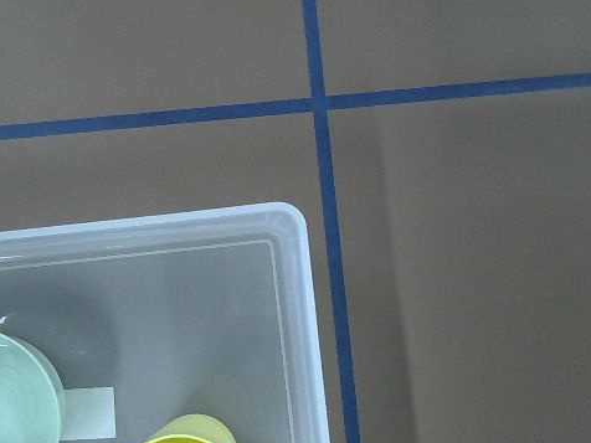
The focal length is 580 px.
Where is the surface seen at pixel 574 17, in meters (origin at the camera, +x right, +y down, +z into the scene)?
(0.196, -0.144, 0.426)

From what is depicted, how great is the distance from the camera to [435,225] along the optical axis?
409 mm

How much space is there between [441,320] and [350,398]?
0.271 feet

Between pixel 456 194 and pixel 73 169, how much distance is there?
0.877 feet

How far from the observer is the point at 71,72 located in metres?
0.400

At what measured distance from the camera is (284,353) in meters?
0.395

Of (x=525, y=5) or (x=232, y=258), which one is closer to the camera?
(x=232, y=258)

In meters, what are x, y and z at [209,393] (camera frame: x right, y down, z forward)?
(-0.059, 0.118, 0.389)

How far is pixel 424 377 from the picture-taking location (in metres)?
0.400

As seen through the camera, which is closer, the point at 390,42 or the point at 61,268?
the point at 61,268

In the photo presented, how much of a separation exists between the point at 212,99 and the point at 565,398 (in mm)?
319

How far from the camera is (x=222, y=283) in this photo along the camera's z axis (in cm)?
39.6

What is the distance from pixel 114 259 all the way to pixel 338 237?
6.13 inches

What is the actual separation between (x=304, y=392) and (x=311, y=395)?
0.054 meters

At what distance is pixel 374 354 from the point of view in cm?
40.0

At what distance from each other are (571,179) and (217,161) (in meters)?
0.247

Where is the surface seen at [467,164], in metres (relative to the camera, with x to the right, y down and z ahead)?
(0.119, -0.040, 0.413)

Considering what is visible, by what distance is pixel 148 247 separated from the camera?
0.393m

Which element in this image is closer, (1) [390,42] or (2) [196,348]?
(2) [196,348]

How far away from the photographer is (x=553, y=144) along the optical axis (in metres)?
0.418

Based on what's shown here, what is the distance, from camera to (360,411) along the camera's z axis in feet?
1.300
